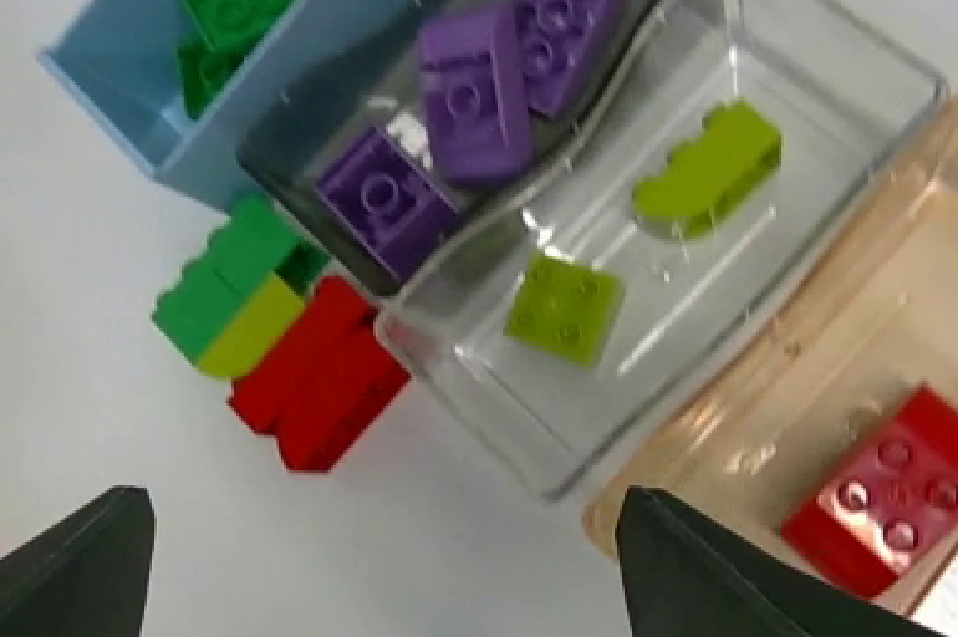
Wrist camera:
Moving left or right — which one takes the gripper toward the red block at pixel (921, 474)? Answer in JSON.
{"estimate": "right"}
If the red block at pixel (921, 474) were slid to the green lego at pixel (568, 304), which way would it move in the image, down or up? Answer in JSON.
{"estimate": "up"}
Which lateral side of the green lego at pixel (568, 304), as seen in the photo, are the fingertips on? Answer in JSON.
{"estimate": "left"}
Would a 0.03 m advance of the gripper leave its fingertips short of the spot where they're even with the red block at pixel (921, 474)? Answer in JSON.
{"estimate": true}
